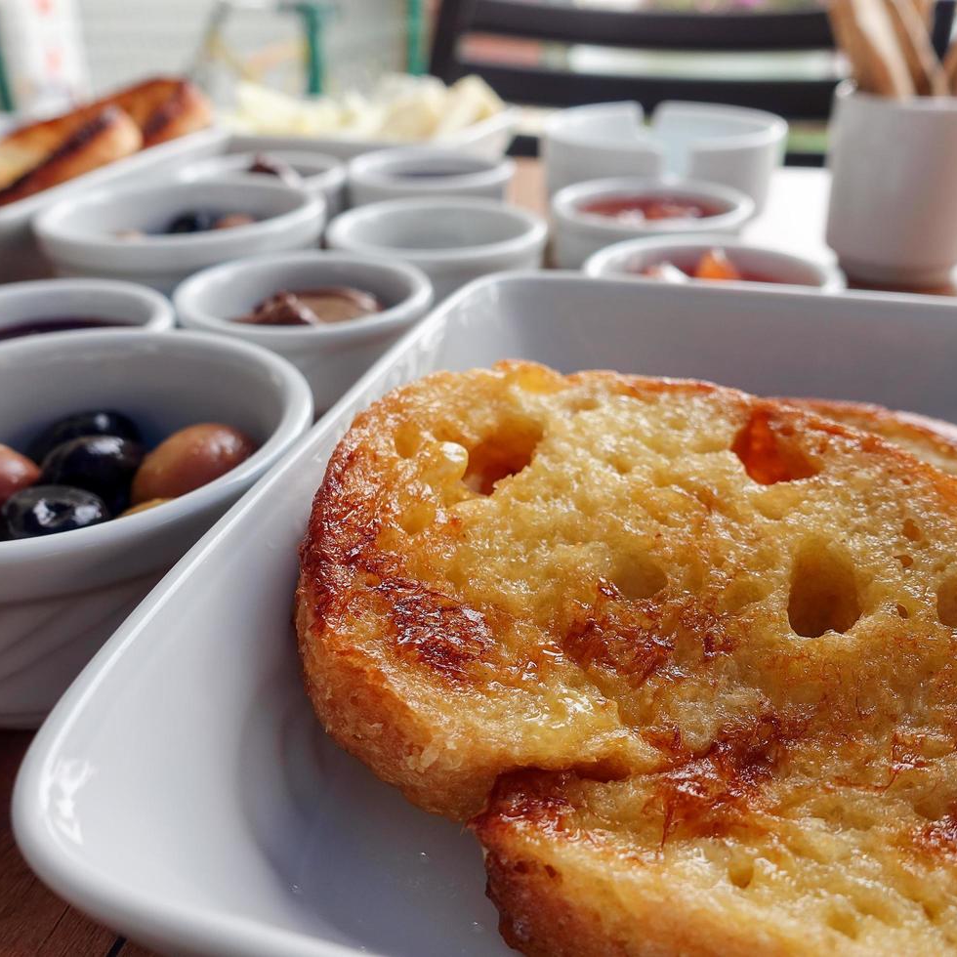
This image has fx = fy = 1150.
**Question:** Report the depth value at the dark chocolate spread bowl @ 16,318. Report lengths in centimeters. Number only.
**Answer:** 29.1

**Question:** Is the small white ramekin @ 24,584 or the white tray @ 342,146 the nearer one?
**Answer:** small white ramekin

